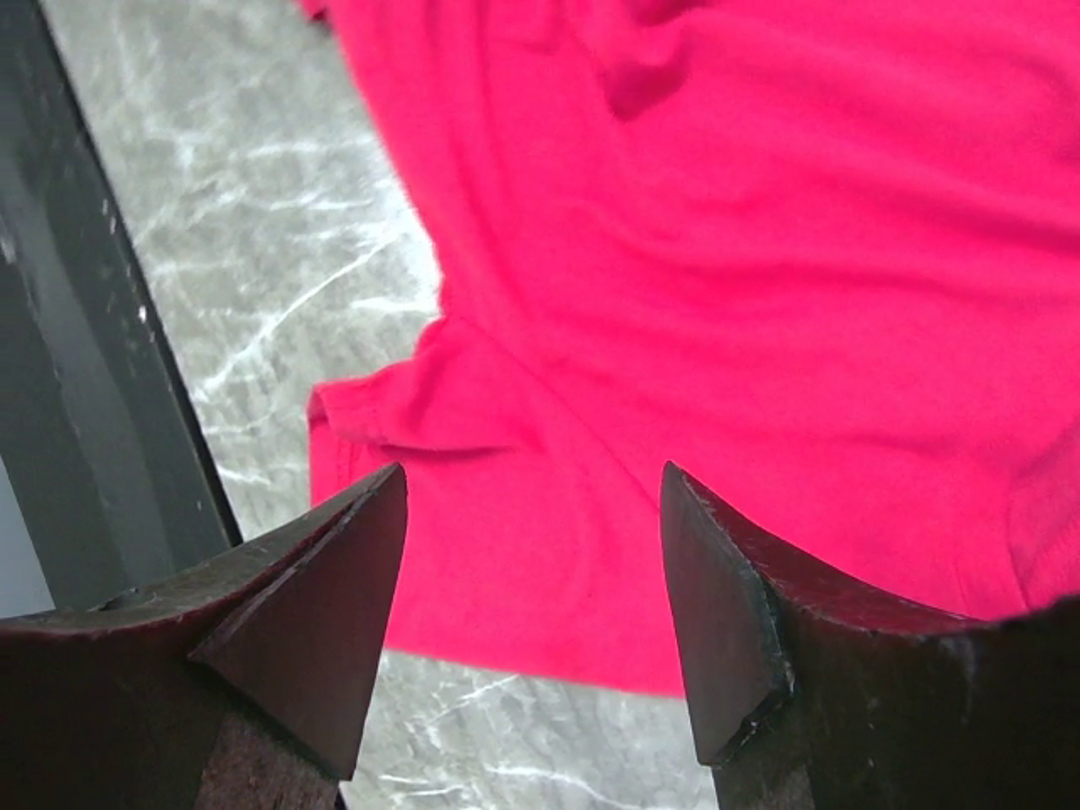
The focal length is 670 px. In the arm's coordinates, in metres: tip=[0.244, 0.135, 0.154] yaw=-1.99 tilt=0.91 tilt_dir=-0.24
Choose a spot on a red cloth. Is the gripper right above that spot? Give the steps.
Red cloth: at (760, 253)
Spot straight below the gripper: (615, 451)
Error right in the image ≈ 0.059 m
Error up in the image ≈ 0.082 m
Image right, in the arm's axes = (cos(yaw), sin(yaw)) = (cos(-1.99), sin(-1.99)) = (-0.407, -0.913)
Image up, in the arm's axes = (-sin(yaw), cos(yaw)) = (0.913, -0.407)
Move = error right * image right + error up * image up = 0.059 * (-0.407, -0.913) + 0.082 * (0.913, -0.407) = (0.051, -0.087) m
New position = tip + move = (0.244, 0.135) + (0.051, -0.087) = (0.295, 0.048) m
Distance to move = sqrt(0.051^2 + (-0.087)^2) = 0.101 m
Lined up (within 0.02 m)? 0.101 >= 0.02, so no
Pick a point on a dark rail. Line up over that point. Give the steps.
Dark rail: at (85, 340)
Spot straight below the gripper: (615, 451)
Error right in the image ≈ -0.287 m
Error up in the image ≈ 0.054 m
Image right, in the arm's axes = (cos(yaw), sin(yaw)) = (cos(-1.99), sin(-1.99)) = (-0.407, -0.913)
Image up, in the arm's axes = (-sin(yaw), cos(yaw)) = (0.913, -0.407)
Move = error right * image right + error up * image up = -0.287 * (-0.407, -0.913) + 0.054 * (0.913, -0.407) = (0.166, 0.240) m
New position = tip + move = (0.244, 0.135) + (0.166, 0.240) = (0.410, 0.375) m
Distance to move = sqrt(0.166^2 + 0.240^2) = 0.292 m
Lined up before the move (within 0.02 m)? 0.292 >= 0.02, so no
